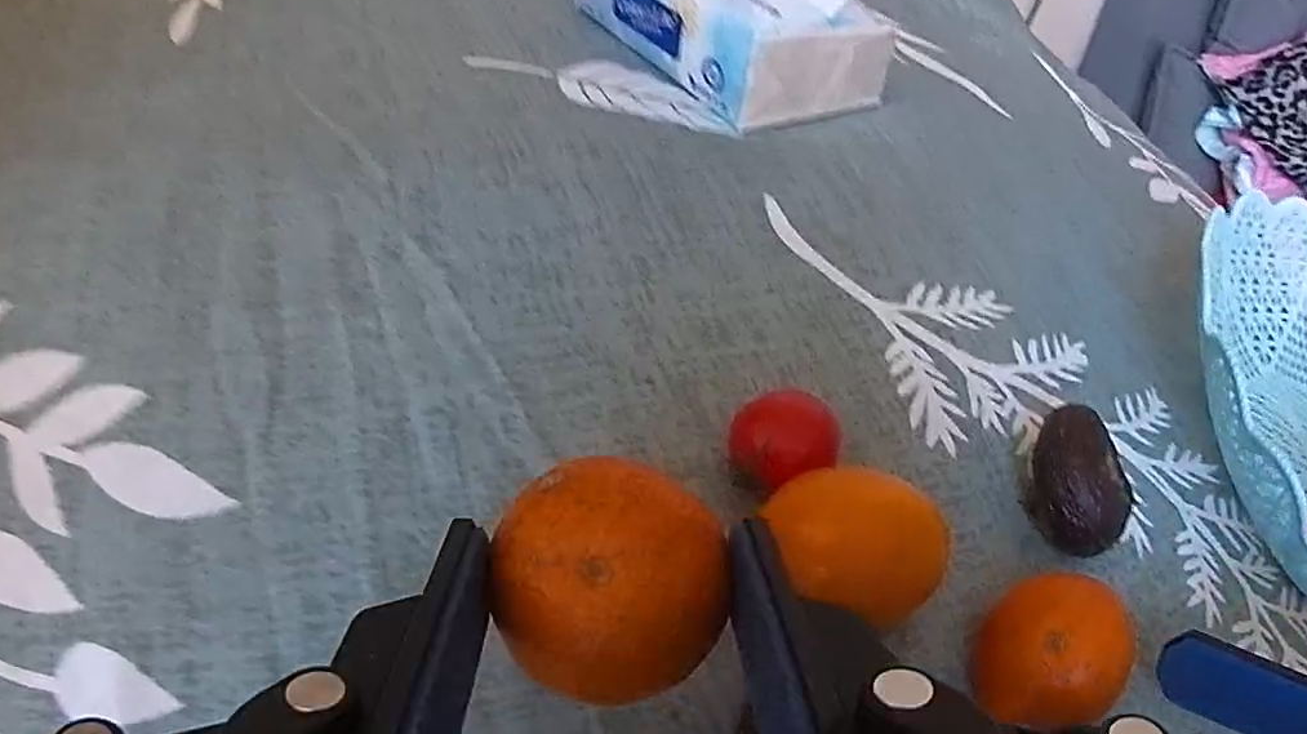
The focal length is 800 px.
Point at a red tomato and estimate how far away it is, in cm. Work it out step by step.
Position in the image: (785, 431)
Edges: (729, 459), (832, 414)
Apparent size = sqrt((832 - 729)**2 + (459 - 414)**2) = 112 px
True size ~ 2.7 cm
Distance from the camera = focal length * true size / apparent size = 800 * 2.7 / 112 = 19.3 cm
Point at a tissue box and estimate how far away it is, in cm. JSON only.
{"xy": [728, 18], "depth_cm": 27.7}
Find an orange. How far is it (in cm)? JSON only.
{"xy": [605, 565], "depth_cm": 11.1}
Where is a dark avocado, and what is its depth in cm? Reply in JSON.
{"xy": [1079, 495], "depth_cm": 17.7}
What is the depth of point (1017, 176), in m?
0.326
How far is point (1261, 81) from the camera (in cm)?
105.0
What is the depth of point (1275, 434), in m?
0.232
